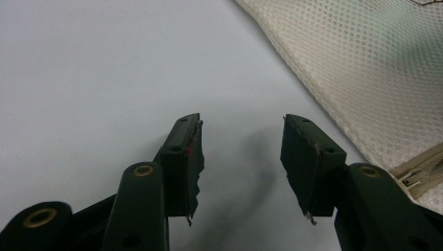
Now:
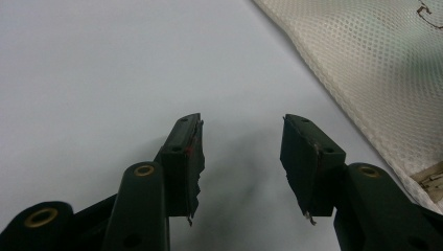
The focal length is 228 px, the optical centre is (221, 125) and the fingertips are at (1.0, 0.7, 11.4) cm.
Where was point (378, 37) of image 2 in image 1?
[355, 19]
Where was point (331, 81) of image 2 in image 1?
[310, 77]
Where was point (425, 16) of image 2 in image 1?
out of view
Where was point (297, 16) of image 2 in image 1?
[266, 1]
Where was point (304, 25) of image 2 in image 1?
[274, 11]
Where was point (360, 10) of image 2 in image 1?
out of view
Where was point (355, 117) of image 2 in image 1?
[330, 109]
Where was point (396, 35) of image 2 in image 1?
[375, 15]
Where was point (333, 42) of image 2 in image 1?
[307, 27]
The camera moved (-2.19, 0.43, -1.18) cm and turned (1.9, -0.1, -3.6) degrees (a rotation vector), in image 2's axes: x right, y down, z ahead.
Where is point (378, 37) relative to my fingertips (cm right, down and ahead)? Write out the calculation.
In image 1: (355, 19)
Lens distortion: small
Corrected for the turn = (355, 19) rotated by (-1.9, 0.1, 3.6) degrees = (360, 36)
Parallax in x = 360 - 378 = -18 px
Pixels from centre = 360 - 221 = 139 px
Depth = (focal length * move right - pixels from centre * move ahead) / parallax = (228 * (-2.19) - 139 * (-1.18)) / (-18) = (-499.32 - (-164.02)) / (-18) = -335.3 / (-18) = 18.6 cm
Right of the camera: about 13.0 cm
Down from the camera: about -7.3 cm
From the fingertips = (right, down, depth) - fingertips = (13.0, -7.3, 18.6) - (1.0, 0.7, 11.4) = (12.0, -8.0, 7.2) cm
Between the fingers? no
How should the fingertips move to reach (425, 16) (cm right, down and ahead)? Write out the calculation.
In image 1: out of view, so can't triangulate
Depth: about 19.8 cm
Right of the camera: about 17.9 cm
Down from the camera: about -9.6 cm
From the fingertips = (right, down, depth) - fingertips = (17.9, -9.6, 19.8) - (1.0, 0.7, 11.4) = (16.9, -10.3, 8.4) cm
Between the fingers? no
